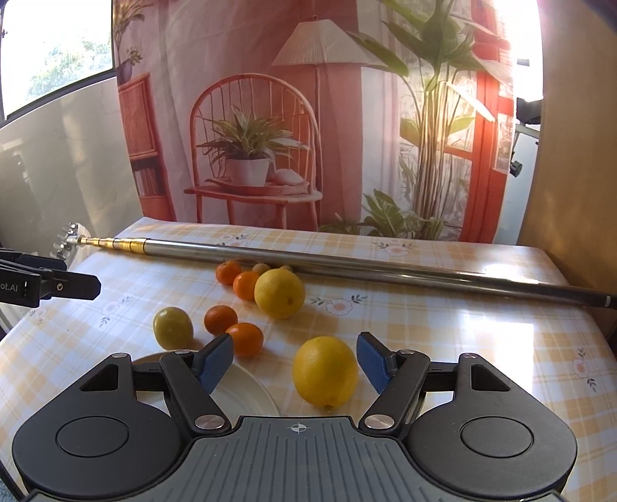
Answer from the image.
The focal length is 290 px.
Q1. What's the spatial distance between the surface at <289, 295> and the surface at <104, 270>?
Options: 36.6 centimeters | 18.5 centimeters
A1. 36.6 centimeters

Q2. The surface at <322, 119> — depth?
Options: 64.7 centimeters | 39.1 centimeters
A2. 64.7 centimeters

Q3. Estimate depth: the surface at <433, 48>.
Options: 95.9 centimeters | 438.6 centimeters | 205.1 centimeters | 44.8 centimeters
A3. 44.8 centimeters

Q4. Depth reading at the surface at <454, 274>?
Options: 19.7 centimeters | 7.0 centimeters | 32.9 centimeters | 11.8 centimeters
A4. 32.9 centimeters

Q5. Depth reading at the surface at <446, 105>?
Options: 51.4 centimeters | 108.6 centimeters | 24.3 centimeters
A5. 51.4 centimeters

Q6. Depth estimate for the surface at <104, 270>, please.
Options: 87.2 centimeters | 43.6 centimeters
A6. 43.6 centimeters

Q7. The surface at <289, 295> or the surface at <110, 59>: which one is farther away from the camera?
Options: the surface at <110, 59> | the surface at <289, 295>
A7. the surface at <110, 59>

